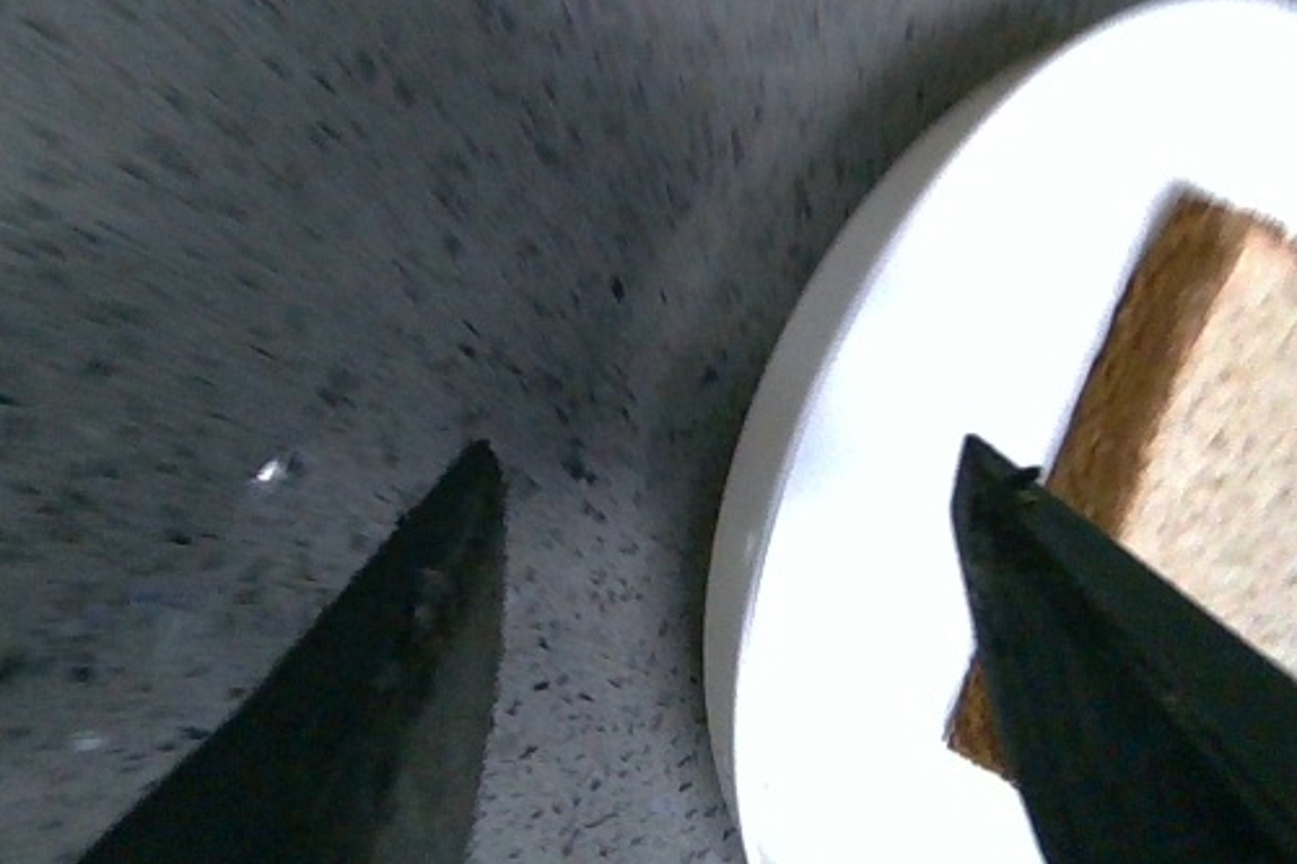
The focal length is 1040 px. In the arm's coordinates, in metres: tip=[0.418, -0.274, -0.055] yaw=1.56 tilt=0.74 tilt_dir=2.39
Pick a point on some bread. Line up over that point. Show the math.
Bread: pixel (1293, 481)
Spot straight below the gripper: (553, 430)
Gap right in the image ≈ 0.127 m
Gap up in the image ≈ -0.013 m
Image right, in the arm's axes = (cos(yaw), sin(yaw)) = (cos(1.56), sin(1.56)) = (0.011, 1.000)
Image up, in the arm's axes = (-sin(yaw), cos(yaw)) = (-1.000, 0.011)
Move = gap right * image right + gap up * image up = 0.127 * (0.011, 1.000) + (-0.013) * (-1.000, 0.011) = (0.014, 0.127) m
Goal = tip + move = (0.418, -0.274) + (0.014, 0.127) = (0.432, -0.147) m
Distance to move = sqrt(0.014^2 + 0.127^2) = 0.128 m
Lined up to begin with (within 0.02 m)? 0.128 >= 0.02, so no
